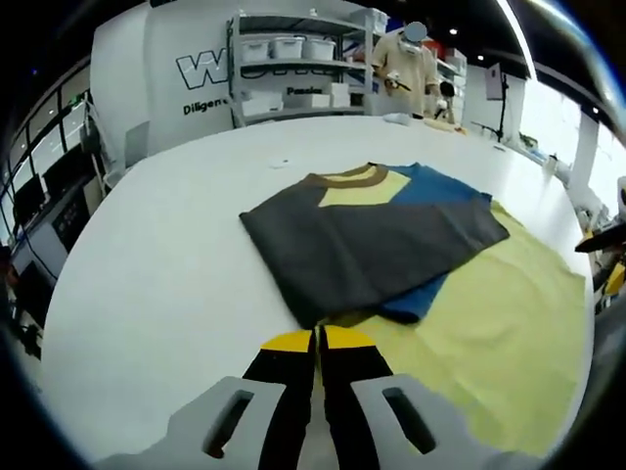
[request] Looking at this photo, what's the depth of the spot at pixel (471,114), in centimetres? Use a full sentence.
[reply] The range from the camera to the spot at pixel (471,114) is 298.6 cm.
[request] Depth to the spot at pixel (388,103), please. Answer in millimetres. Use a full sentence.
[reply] Looking through the camera, the spot at pixel (388,103) is about 1129 mm away.
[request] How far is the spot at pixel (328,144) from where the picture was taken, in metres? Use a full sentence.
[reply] From the lens, the spot at pixel (328,144) is about 0.464 m away.
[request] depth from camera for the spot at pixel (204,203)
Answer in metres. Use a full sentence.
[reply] Measured from the camera, the spot at pixel (204,203) is 0.258 m away.
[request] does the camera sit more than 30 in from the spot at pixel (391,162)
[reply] No.
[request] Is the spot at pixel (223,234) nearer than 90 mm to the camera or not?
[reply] No.
